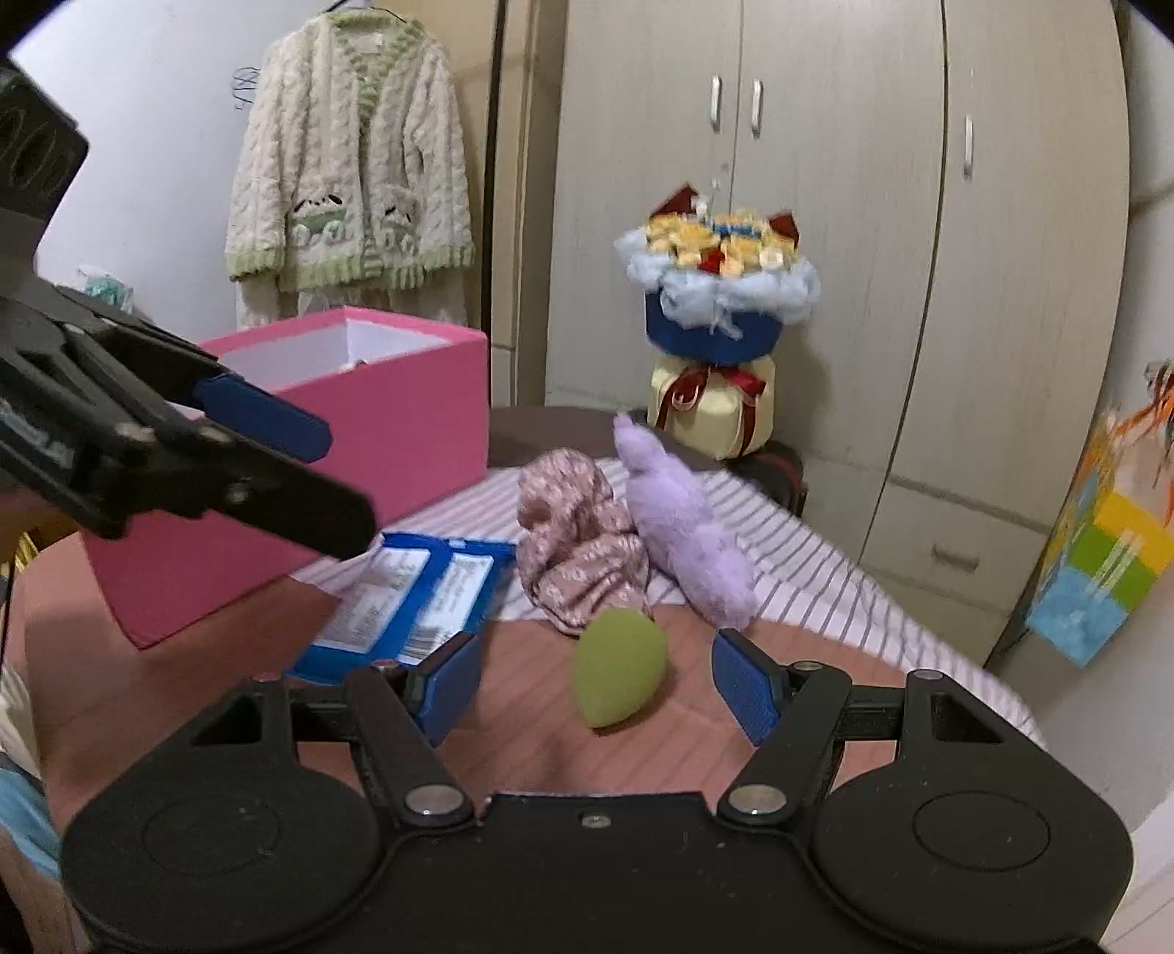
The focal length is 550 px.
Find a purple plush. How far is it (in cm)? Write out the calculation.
Location: (690, 544)
Edge pixels: (614, 424), (742, 629)
Apparent span = sqrt((742 - 614)^2 + (629 - 424)^2) = 242 px
Physical span ≈ 12.4 cm
Distance from the camera = focal length * physical span / apparent span = 550 * 12.4 / 242 = 28.2 cm
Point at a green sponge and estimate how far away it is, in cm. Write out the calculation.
Location: (621, 657)
Edge pixels: (612, 724), (628, 609)
Apparent span = sqrt((628 - 612)^2 + (724 - 609)^2) = 116 px
Physical span ≈ 4.9 cm
Distance from the camera = focal length * physical span / apparent span = 550 * 4.9 / 116 = 23.2 cm
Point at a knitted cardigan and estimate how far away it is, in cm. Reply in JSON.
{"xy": [348, 187], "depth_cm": 86.5}
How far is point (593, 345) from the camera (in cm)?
103.4
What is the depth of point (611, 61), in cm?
74.4
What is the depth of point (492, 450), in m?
0.45
